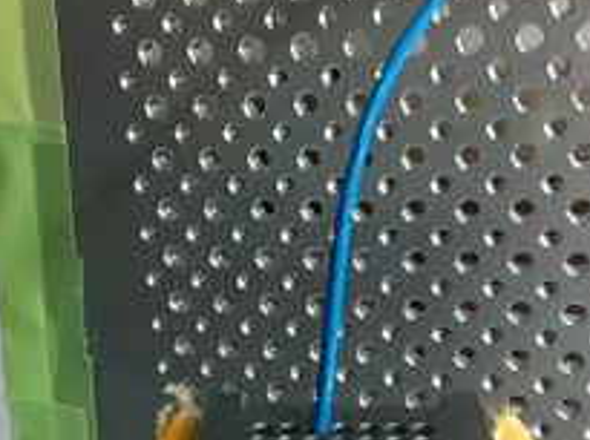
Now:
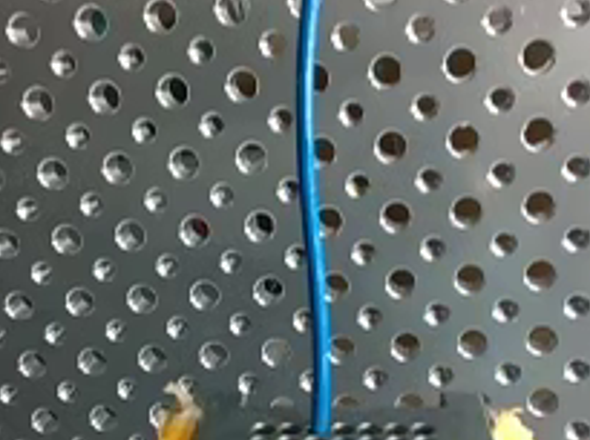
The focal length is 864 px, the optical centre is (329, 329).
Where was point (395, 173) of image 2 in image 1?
[520, 331]
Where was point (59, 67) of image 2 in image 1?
[283, 235]
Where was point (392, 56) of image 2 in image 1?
[526, 252]
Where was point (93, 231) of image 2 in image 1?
[293, 346]
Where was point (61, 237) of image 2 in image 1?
[269, 347]
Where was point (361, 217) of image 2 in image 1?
[491, 357]
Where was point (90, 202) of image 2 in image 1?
[293, 326]
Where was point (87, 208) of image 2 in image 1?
[291, 330]
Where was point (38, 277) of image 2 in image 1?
[249, 373]
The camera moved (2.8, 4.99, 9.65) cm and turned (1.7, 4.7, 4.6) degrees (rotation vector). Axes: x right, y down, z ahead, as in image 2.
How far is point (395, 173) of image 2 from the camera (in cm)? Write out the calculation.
Same point in image 1: (520, 331)
Lens distortion: small
Without the rotation = (520, 331) rotated by (-1.7, -4.7, -4.6) degrees = (448, 344)
Disparity in y = 344 - 173 = 171 px
Pixels from centre = 344 - 329 = 15 px
Depth = (focal length * move down - pixels from centre * move ahead) / disparity = (864 * 4.99 - 15 * 9.65) / 171 = (4311.36 - 144.75) / 171 = 4166.61 / 171 = 24.4 cm
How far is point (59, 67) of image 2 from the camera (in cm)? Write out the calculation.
Same point in image 1: (283, 235)
Lens distortion: small
Without the rotation = (283, 235) rotated by (-1.7, -4.7, -4.6) degrees = (205, 267)
Disparity in y = 267 - 67 = 200 px
Pixels from centre = 267 - 329 = -62 px
Depth = (focal length * move down - pixels from centre * move ahead) / disparity = (864 * 4.99 - (-62) * 9.65) / 200 = (4311.36 - (-598.3)) / 200 = 4909.66 / 200 = 24.5 cm
